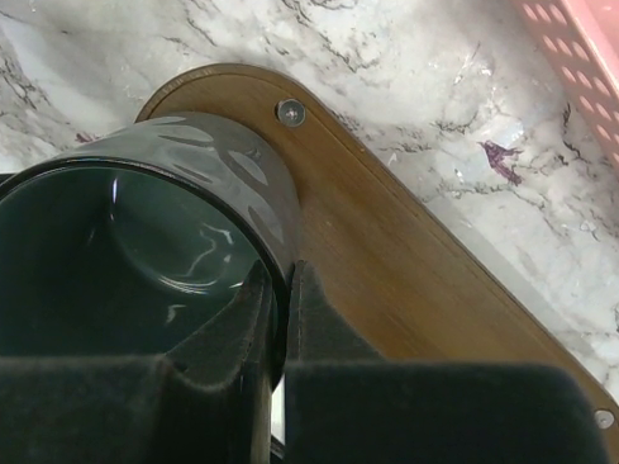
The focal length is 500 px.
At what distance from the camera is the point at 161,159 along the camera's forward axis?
126 millimetres

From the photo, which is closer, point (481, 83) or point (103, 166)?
point (103, 166)

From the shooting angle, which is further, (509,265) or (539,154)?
(509,265)

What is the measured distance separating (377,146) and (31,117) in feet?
0.571

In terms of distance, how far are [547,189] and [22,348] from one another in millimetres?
226

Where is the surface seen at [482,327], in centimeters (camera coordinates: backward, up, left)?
(-24.0, -4.6, -8.3)

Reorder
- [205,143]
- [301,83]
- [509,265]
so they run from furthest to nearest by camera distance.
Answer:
1. [509,265]
2. [301,83]
3. [205,143]

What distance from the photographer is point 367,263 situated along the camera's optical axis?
232 millimetres

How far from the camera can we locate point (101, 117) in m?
0.242

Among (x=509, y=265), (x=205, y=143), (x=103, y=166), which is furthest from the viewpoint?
(x=509, y=265)

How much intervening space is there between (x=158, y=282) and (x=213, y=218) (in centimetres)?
3.3

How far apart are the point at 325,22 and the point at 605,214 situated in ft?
0.535

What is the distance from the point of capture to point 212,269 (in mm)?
198

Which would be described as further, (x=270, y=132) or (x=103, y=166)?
(x=270, y=132)

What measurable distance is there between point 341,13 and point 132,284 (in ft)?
0.473

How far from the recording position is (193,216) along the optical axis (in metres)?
0.195

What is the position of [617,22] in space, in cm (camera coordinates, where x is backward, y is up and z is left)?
(-20.4, 8.9, -13.1)

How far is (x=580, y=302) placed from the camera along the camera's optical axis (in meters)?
0.260

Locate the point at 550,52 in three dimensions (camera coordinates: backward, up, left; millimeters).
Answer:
(-198, 73, -98)

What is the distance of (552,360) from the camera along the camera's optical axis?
0.244 metres

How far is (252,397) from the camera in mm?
86

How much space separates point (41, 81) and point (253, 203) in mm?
167

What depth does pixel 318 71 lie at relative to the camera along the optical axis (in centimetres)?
22.5
